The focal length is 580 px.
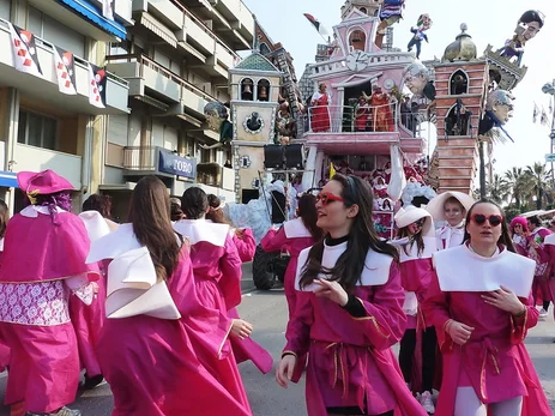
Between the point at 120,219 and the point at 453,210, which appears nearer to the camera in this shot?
the point at 453,210

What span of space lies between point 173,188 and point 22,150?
854cm

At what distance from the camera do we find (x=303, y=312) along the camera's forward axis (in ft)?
9.59

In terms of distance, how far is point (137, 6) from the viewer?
22580mm

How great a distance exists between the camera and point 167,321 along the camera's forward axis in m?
3.14

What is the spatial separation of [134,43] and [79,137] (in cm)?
617

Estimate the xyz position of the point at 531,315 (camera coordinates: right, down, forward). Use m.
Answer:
(1.31, 0.55, 2.98)

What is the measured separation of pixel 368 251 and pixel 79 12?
1793 cm

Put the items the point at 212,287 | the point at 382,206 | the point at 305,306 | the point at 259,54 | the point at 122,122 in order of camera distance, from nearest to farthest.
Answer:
the point at 305,306, the point at 212,287, the point at 382,206, the point at 259,54, the point at 122,122

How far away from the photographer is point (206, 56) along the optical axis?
29.6 metres

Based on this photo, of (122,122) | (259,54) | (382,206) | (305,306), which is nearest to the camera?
(305,306)

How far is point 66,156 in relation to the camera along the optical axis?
64.9 ft

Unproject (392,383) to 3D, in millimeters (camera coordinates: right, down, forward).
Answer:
(530, 805, 2701)

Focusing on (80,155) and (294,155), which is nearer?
(294,155)

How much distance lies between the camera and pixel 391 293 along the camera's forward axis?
273 centimetres

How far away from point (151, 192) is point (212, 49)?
27525mm

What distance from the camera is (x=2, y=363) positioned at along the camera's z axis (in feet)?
16.3

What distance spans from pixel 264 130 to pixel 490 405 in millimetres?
15850

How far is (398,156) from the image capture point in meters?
15.6

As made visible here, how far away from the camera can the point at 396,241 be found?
17.4 ft

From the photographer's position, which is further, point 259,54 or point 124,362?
point 259,54

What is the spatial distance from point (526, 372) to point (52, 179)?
3586 mm

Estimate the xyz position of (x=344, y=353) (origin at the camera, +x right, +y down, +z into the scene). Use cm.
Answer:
(31, 66, 269)
